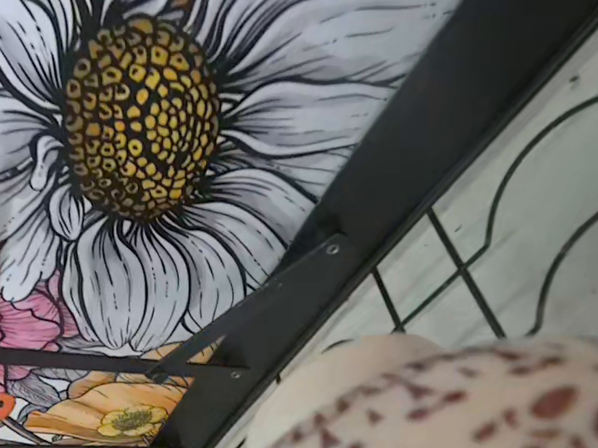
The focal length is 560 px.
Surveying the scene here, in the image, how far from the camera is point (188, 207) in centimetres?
31.2

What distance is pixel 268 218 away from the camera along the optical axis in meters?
0.338

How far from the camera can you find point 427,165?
241 millimetres

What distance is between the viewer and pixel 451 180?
9.71 inches

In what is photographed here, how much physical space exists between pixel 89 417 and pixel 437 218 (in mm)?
336

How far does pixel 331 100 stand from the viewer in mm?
298

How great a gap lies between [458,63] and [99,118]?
0.150 metres

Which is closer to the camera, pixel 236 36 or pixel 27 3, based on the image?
pixel 27 3

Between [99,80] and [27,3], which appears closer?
[27,3]

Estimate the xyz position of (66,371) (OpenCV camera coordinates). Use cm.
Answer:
(-17.3, 10.3, 38.2)

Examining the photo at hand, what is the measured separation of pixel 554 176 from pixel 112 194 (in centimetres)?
19.4

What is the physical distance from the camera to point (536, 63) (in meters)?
0.222

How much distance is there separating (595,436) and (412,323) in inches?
7.55

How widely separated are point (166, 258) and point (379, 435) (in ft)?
0.929

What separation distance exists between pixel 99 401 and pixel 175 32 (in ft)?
0.979

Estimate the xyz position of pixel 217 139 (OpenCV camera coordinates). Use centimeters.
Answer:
(-4.3, -3.8, 28.9)

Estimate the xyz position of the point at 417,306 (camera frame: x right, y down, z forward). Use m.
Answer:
(0.047, 0.035, 0.249)

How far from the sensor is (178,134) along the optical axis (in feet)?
0.913

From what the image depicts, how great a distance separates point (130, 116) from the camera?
26.2 centimetres

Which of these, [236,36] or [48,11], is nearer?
[48,11]

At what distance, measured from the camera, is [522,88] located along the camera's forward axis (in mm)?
227
